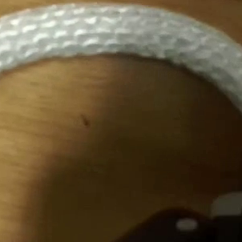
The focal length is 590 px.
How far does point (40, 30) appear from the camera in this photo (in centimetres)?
15.7

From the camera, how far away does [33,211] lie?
0.547 feet

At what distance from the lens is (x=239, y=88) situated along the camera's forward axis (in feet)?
0.53

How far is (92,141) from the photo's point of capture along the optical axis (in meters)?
0.17

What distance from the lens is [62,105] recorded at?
0.17 meters

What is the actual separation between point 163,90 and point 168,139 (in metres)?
0.01

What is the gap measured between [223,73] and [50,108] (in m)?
0.05

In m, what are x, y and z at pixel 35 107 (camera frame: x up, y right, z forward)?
(0.004, -0.023, 0.164)

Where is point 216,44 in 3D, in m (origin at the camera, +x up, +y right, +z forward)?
(0.021, 0.026, 0.160)

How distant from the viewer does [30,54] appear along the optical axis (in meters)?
0.16

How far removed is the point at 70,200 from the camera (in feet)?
0.55

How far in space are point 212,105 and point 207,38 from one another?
0.067 feet

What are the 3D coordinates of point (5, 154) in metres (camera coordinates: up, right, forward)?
(-0.009, -0.031, 0.165)

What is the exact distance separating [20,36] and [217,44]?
0.05m

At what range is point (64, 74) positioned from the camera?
0.539ft

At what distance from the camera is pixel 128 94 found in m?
0.17

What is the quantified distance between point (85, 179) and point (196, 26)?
5.3 centimetres
